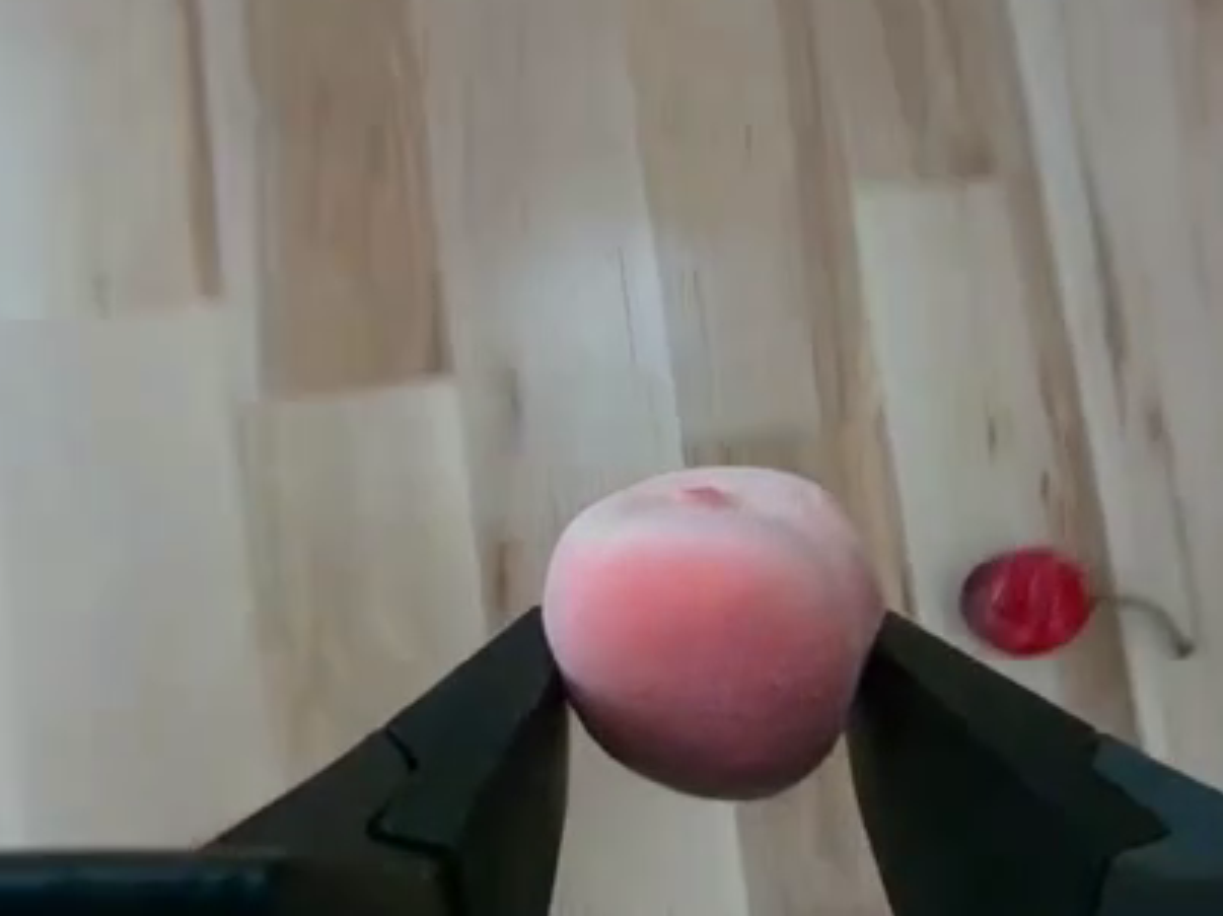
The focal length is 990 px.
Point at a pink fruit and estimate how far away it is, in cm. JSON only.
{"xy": [710, 588], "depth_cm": 8.3}
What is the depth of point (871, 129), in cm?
21.6
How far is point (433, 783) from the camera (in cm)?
6.6
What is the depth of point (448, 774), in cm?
6.7
